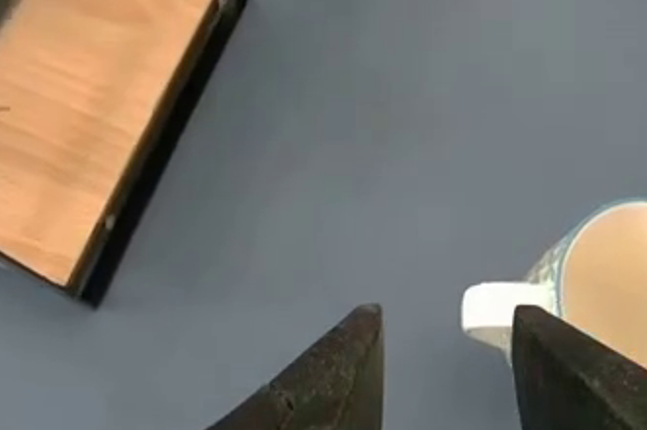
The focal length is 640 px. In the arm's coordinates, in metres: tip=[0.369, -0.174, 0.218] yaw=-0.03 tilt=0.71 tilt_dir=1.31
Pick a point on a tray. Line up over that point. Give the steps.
Tray: pixel (55, 118)
Where the gripper would land: (330, 407)
Offset right in the image ≈ -0.137 m
Offset up in the image ≈ 0.125 m
Image right, in the arm's axes = (cos(yaw), sin(yaw)) = (cos(-0.03), sin(-0.03)) = (1.000, -0.030)
Image up, in the arm's axes = (-sin(yaw), cos(yaw)) = (0.030, 1.000)
Move = offset right × image right + offset up × image up = -0.137 × (1.000, -0.030) + 0.125 × (0.030, 1.000) = (-0.133, 0.129) m
Target = tip + move = (0.369, -0.174) + (-0.133, 0.129) = (0.236, -0.045) m
Distance to move = √((-0.133)² + 0.129²) = 0.185 m
Lined up before the move (within 0.02 m)? 0.185 ≥ 0.02, so no
